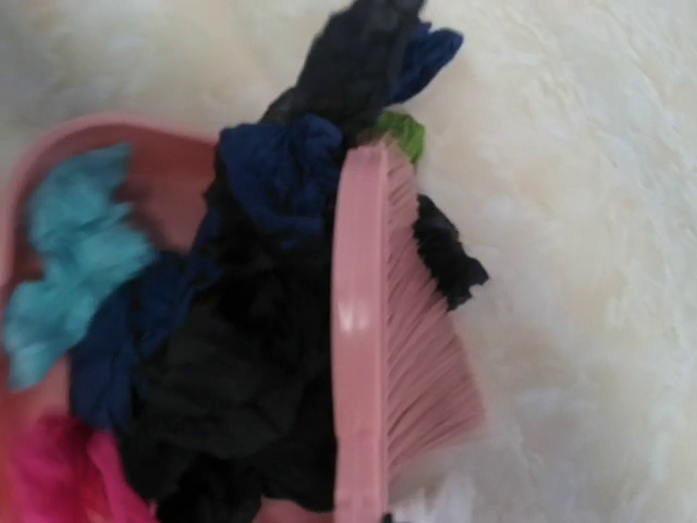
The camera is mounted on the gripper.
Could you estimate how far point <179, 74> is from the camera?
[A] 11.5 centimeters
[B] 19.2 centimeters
B
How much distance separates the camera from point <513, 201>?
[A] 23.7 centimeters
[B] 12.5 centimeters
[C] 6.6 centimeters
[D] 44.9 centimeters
A
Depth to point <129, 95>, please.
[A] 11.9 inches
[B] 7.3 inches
B
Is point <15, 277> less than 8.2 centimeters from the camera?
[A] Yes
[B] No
B
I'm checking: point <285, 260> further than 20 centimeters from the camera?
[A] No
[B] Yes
A
